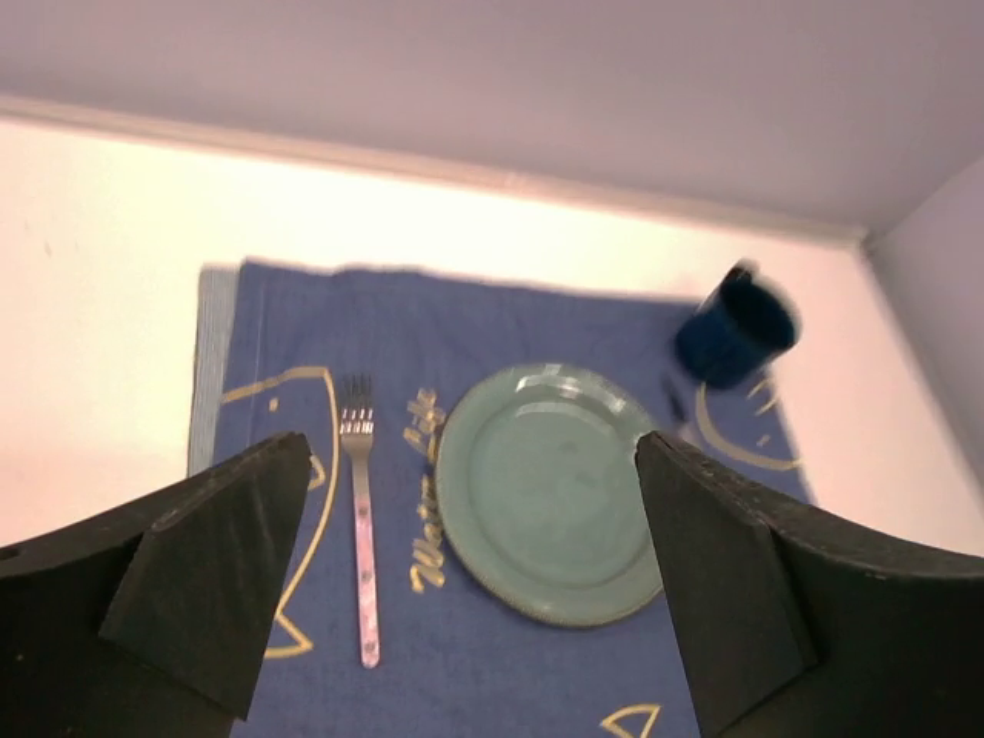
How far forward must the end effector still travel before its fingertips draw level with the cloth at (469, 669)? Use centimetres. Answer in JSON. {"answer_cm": 2.3}
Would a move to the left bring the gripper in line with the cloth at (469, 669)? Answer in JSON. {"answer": true}
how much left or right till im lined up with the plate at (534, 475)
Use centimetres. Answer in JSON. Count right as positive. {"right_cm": 3.8}
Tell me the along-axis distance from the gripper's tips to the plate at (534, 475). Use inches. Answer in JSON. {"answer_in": 6.6}
